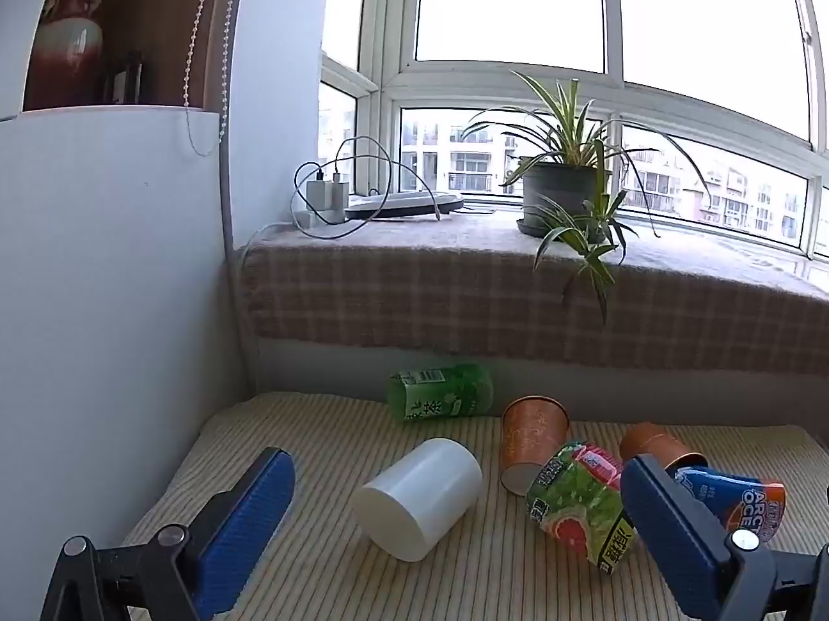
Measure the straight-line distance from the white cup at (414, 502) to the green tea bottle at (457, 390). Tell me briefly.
Somewhere around 7.8 inches.
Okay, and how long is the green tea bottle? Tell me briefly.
It measures roughly 4.8 inches.
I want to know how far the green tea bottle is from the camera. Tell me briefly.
Roughly 17.7 inches from the viewpoint.
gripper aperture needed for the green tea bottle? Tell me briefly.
Looks like 2.2 inches.
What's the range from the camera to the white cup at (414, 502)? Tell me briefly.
Depth: 10.3 inches.
